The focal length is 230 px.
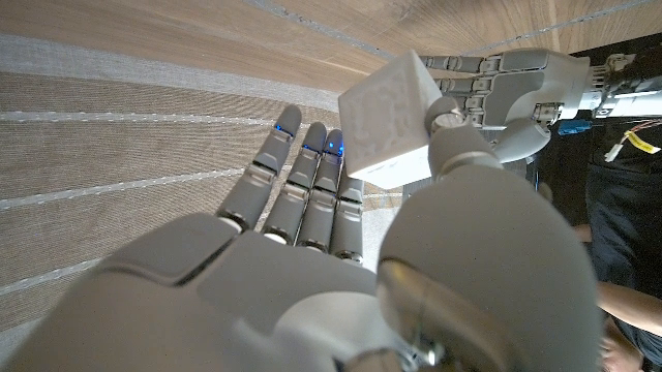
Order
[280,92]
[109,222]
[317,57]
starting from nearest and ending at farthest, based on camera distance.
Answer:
[109,222]
[317,57]
[280,92]

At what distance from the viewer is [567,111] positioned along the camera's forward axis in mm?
264

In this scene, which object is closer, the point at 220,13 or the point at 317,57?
the point at 220,13

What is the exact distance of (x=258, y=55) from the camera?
1.421ft

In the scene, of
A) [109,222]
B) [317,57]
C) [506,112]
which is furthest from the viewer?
[317,57]

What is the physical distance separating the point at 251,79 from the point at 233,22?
8.84 inches

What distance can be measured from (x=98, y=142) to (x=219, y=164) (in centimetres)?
18.4

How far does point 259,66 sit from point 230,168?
0.212m

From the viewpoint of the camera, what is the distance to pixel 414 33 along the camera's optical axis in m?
0.392

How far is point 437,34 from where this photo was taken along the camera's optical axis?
399 mm

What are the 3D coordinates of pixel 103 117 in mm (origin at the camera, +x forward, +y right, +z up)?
(360, -350, 108)

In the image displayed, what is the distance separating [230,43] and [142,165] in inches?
9.63

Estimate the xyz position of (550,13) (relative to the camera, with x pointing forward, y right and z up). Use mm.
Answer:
(349, 341, 250)

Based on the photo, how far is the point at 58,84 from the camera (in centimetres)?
32.6

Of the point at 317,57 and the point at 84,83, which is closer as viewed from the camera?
the point at 84,83

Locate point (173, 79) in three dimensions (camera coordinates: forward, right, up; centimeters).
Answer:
(42.6, -28.5, 19.4)

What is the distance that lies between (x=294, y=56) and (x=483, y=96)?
1.100ft

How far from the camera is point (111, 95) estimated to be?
0.366 metres

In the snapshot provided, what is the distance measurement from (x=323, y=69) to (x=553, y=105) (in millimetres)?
420

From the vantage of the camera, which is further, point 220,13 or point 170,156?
point 170,156

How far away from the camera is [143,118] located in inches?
15.58

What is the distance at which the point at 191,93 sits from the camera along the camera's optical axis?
0.448 m

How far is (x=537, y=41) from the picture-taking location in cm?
43.9
